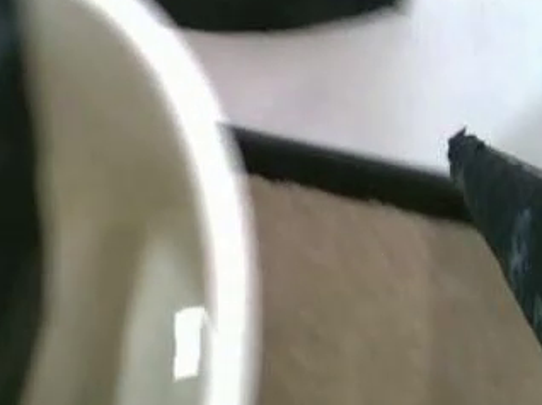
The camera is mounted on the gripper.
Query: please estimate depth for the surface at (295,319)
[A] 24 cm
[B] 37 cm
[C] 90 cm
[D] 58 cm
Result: D
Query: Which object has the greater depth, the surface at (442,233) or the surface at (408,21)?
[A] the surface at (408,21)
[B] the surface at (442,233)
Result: B
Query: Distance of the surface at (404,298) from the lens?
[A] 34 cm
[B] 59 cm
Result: B
